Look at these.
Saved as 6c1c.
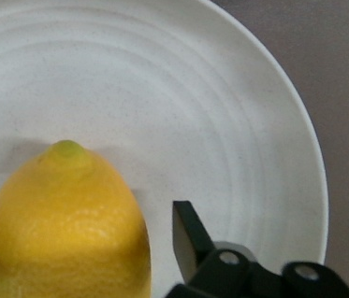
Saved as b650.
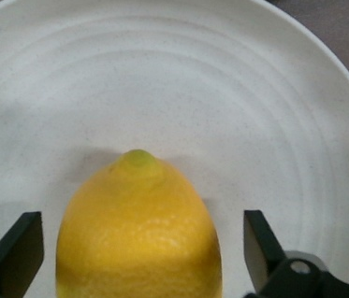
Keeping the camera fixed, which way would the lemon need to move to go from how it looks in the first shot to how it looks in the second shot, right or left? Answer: Right
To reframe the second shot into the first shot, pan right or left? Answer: Right
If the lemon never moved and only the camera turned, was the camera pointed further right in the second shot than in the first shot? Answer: No
